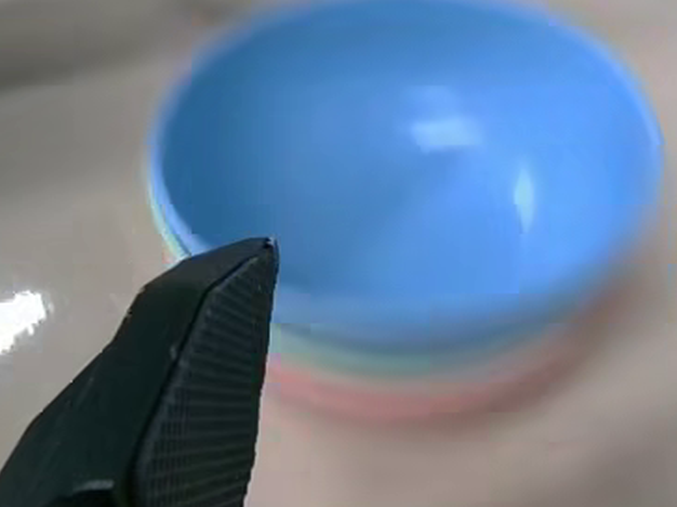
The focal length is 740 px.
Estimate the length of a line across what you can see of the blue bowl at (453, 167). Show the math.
Physical span ≈ 14.8 cm
Edge pixels: (151, 167), (661, 167)
Apparent span = 661 - 151 = 510 px
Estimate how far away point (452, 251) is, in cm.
25.6
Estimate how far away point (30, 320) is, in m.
0.249
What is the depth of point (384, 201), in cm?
26.7
